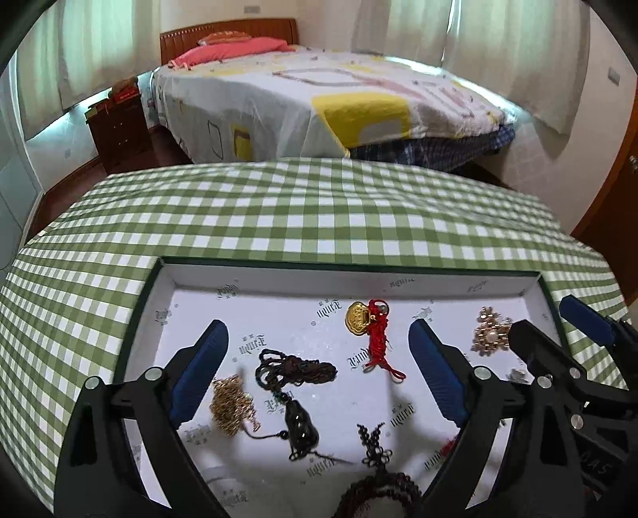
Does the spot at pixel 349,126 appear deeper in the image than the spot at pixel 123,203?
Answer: Yes
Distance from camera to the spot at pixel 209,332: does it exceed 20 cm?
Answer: No
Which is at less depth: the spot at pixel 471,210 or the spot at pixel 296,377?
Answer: The spot at pixel 296,377
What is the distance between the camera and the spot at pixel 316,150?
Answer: 33.3 cm
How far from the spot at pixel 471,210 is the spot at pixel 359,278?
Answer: 24.8 cm
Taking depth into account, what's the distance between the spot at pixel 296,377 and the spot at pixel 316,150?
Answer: 30.0 cm
